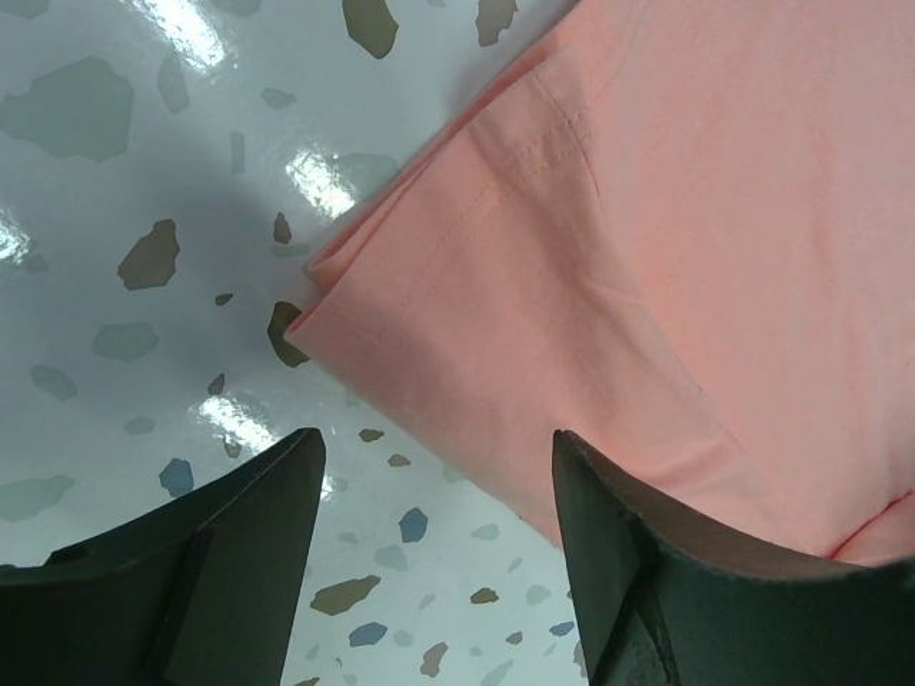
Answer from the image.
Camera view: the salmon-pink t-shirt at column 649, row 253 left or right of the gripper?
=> right
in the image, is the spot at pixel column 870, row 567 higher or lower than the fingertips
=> In the image, the spot at pixel column 870, row 567 appears lower than the fingertips.
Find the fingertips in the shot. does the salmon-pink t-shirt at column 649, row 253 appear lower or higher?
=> In the shot, the salmon-pink t-shirt at column 649, row 253 appears higher than the fingertips.
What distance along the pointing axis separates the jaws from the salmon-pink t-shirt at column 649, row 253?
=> 3.8 in or so.
